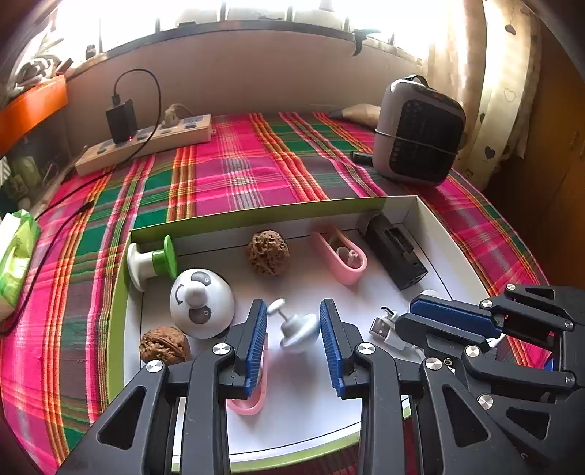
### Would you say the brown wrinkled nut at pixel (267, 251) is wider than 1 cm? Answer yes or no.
Yes.

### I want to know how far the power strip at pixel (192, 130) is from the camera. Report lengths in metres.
0.275

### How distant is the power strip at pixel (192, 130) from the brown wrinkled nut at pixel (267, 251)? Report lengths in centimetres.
25.8

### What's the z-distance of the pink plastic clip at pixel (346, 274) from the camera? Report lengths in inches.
5.8

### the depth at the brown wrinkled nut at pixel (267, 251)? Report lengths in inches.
5.4

